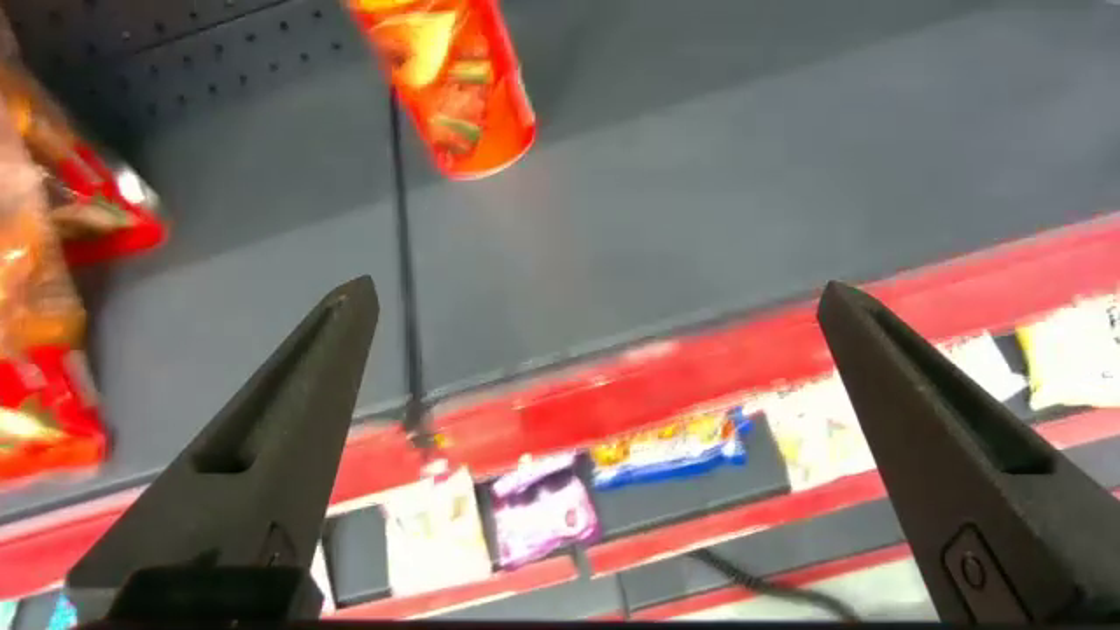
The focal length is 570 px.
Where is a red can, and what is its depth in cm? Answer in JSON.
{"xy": [447, 79], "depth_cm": 28.4}
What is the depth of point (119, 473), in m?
0.291
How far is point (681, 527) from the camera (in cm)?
60.6
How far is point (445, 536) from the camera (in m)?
0.634
